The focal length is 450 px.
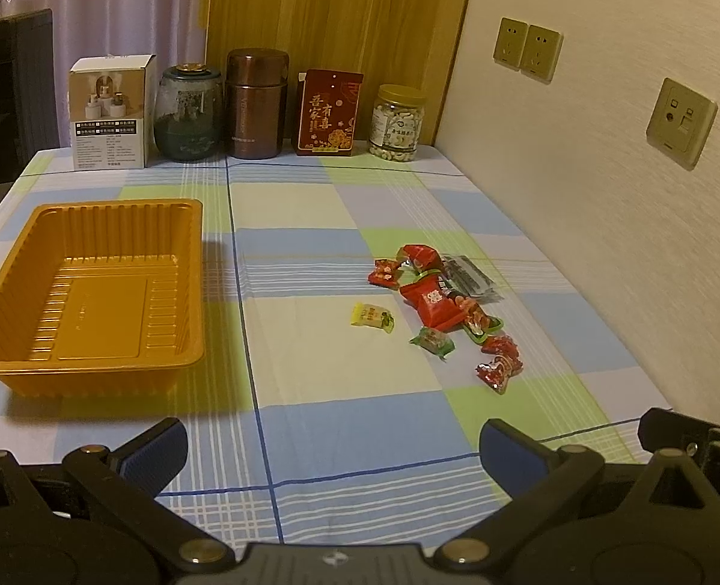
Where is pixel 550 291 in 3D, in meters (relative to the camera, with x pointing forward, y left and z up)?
(0.592, -0.269, 0.003)

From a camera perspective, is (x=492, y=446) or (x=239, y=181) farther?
(x=239, y=181)

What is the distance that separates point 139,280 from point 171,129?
0.357 metres

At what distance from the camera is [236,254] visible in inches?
21.18

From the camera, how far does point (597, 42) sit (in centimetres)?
50.8

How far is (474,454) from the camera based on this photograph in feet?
1.189

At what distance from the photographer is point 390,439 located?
36.3cm

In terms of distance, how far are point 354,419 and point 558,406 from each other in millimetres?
216

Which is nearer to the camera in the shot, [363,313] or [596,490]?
[596,490]

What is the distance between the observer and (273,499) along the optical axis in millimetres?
301

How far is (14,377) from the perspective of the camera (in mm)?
279

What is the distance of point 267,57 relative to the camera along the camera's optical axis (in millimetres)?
677

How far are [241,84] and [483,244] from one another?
0.480m

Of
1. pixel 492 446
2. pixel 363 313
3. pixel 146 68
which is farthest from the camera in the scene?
pixel 146 68

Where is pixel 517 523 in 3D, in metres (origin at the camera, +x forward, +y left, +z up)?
(0.066, -0.027, -0.039)

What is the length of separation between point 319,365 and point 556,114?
532mm

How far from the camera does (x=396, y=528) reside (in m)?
0.299

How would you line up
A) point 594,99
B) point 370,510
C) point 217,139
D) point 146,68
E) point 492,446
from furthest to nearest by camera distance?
point 217,139 > point 146,68 > point 594,99 > point 370,510 > point 492,446

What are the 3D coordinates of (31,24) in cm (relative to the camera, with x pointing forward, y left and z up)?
(65.6, 71.1, 61.1)

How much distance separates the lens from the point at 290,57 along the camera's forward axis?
769 mm

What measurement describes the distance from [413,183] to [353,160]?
128 mm

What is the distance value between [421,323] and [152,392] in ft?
0.938

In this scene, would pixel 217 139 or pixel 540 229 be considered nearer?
pixel 540 229
